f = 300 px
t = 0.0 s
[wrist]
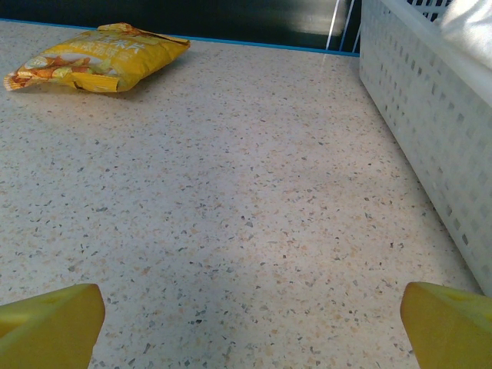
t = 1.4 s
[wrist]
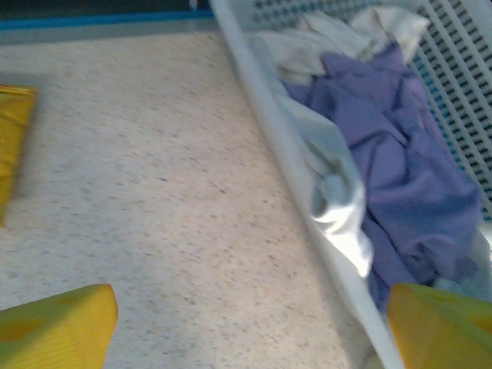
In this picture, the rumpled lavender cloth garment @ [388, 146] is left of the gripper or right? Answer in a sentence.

Measured against the claw, the rumpled lavender cloth garment @ [388, 146] lies right.

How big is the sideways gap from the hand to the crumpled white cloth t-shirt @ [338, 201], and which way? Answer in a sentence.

The lateral shift required before the jaws line up with the crumpled white cloth t-shirt @ [338, 201] is 5.1 cm right.

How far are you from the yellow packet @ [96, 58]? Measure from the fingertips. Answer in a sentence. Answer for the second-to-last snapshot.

The straight-line distance between the gripper tips and the yellow packet @ [96, 58] is 30.1 cm.

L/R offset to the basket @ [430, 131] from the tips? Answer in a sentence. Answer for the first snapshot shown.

The horizontal offset in the image from the tool tip to the basket @ [430, 131] is 12.2 cm right.

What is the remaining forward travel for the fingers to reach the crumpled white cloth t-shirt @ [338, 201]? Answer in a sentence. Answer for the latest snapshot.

The crumpled white cloth t-shirt @ [338, 201] lies ahead of the gripper tips, along the gripper axis, by 8.4 cm.

